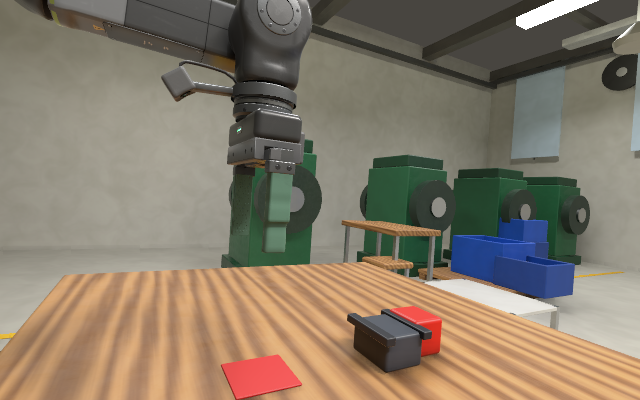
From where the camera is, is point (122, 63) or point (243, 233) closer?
point (243, 233)

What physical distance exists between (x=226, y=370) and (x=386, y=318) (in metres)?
0.299

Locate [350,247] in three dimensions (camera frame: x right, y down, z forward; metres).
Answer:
(0.644, 1.002, 7.166)

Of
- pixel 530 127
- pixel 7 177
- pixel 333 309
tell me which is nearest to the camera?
pixel 333 309

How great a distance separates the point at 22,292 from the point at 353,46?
22.346 feet

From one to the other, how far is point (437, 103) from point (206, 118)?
563.2 centimetres

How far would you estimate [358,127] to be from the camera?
24.385 ft

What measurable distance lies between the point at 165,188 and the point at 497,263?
5072 millimetres

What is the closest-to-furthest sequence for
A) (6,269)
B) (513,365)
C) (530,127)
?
(513,365) < (6,269) < (530,127)

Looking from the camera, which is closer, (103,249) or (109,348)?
(109,348)

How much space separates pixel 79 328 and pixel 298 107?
6.445 metres

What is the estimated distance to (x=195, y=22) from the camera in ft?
1.224

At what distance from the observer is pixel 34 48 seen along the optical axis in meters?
4.826

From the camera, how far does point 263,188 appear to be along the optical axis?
3.560 m

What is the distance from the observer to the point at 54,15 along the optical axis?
0.329 metres

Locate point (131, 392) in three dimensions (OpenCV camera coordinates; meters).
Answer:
(-0.258, 0.264, 0.465)

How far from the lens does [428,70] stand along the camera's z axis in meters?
8.308

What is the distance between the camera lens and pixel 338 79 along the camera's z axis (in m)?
7.147

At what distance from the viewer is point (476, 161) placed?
9261 millimetres

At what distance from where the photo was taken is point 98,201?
5262mm

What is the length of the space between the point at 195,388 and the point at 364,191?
5.322 metres

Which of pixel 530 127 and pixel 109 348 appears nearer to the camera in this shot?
pixel 109 348

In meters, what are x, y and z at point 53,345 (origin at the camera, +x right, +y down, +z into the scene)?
(-0.456, 0.249, 0.581)
